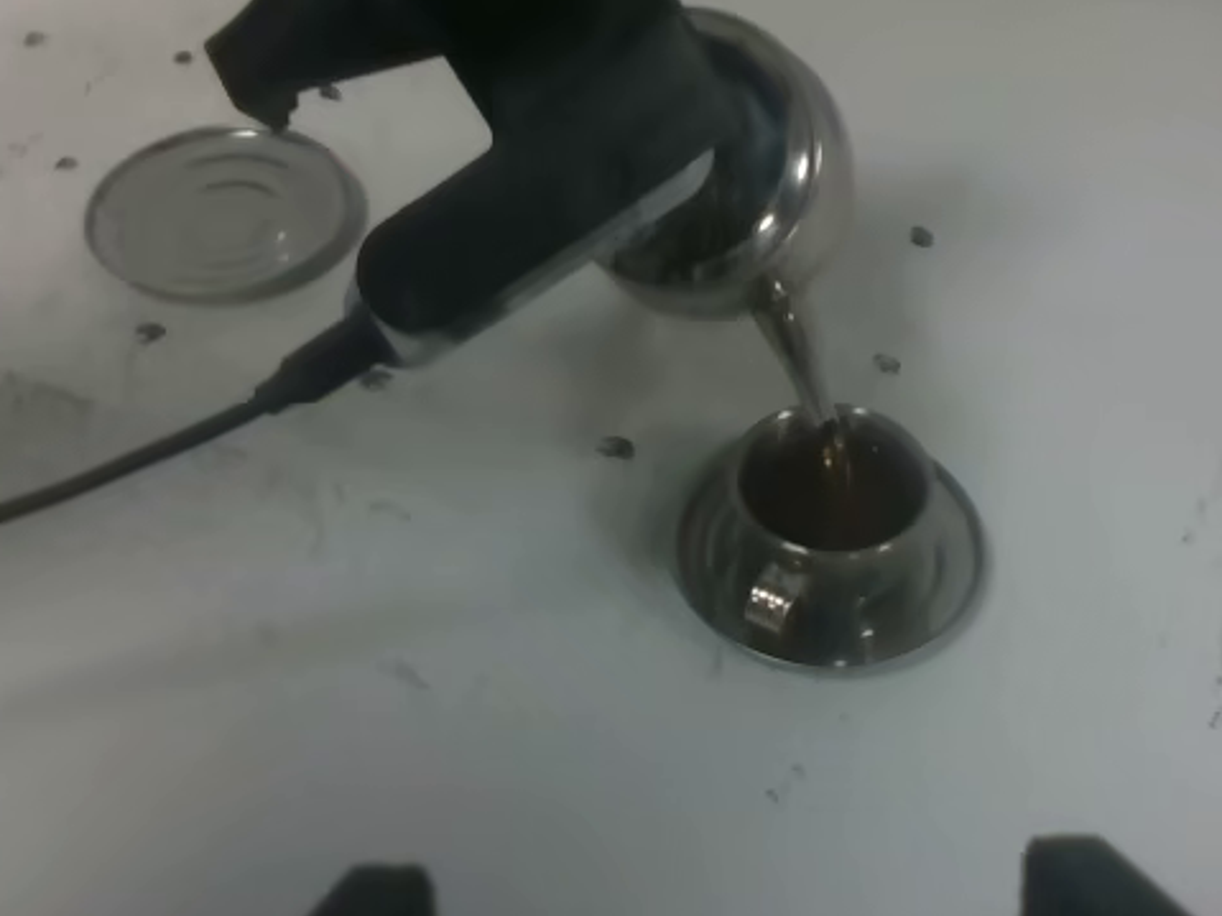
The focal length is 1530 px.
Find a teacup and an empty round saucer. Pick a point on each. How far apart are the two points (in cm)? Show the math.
Teacup: pixel (827, 488), depth ≈ 44.4 cm
Empty round saucer: pixel (223, 215), depth ≈ 57.0 cm
Difference in the image plane ≈ 23.3 cm
Depth difference = 57.0 − 44.4 = 12.6 cm
Straight-line distance = √(difference in the image plane² + depth difference²) = √(23.3² + 12.6²) = 26.5 cm
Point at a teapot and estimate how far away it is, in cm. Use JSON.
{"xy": [771, 169], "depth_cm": 35.7}
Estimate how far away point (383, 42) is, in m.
0.352
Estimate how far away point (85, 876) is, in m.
0.401
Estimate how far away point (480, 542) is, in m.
0.472
